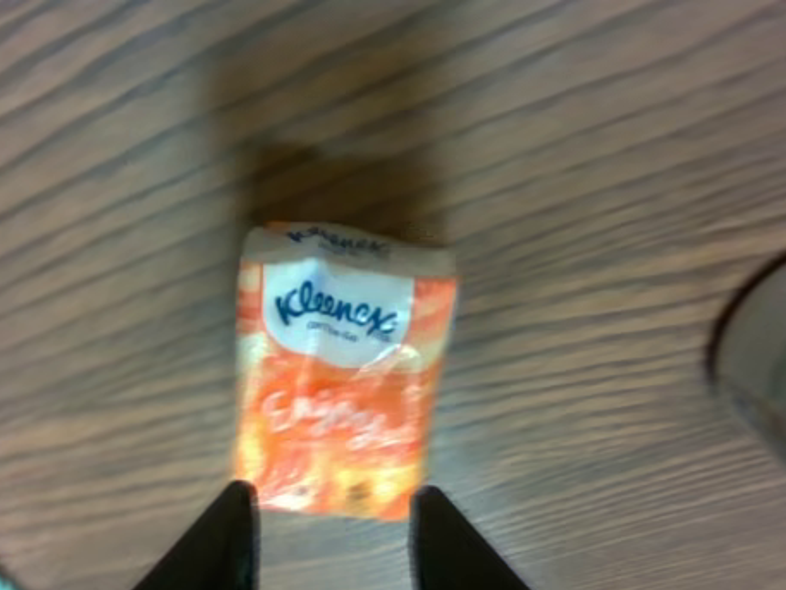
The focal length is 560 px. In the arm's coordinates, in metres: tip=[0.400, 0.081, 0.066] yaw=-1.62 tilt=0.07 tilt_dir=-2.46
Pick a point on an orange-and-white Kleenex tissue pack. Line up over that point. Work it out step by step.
Orange-and-white Kleenex tissue pack: pixel (348, 293)
Where the gripper would land: (334, 406)
Error right in the image ≈ 0.003 m
Error up in the image ≈ 0.024 m
Image right, in the arm's axes = (cos(yaw), sin(yaw)) = (cos(-1.62), sin(-1.62)) = (-0.049, -0.999)
Image up, in the arm's axes = (-sin(yaw), cos(yaw)) = (0.999, -0.049)
Move = error right * image right + error up * image up = 0.003 * (-0.049, -0.999) + 0.024 * (0.999, -0.049) = (0.024, -0.004) m
Target = tip + move = (0.400, 0.081) + (0.024, -0.004) = (0.424, 0.077) m
Distance to move = sqrt(0.024^2 + (-0.004)^2) = 0.024 m
Lined up to begin with (within 0.02 m)? 0.024 >= 0.02, so no
